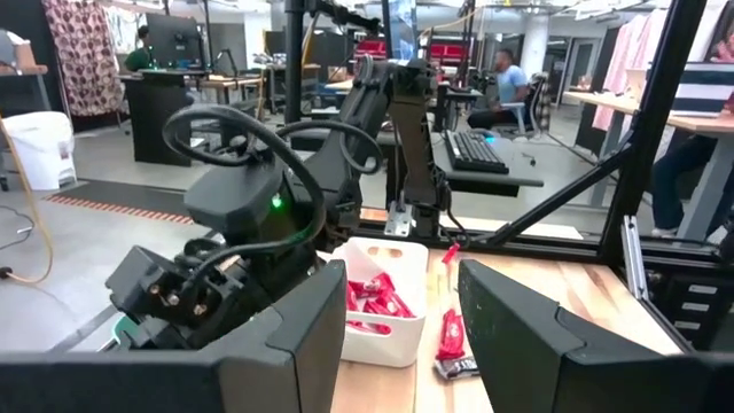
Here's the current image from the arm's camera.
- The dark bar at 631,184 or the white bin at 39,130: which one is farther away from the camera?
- The white bin
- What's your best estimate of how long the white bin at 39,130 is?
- 2.0 ft
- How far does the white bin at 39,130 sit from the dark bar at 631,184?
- 13.6 ft
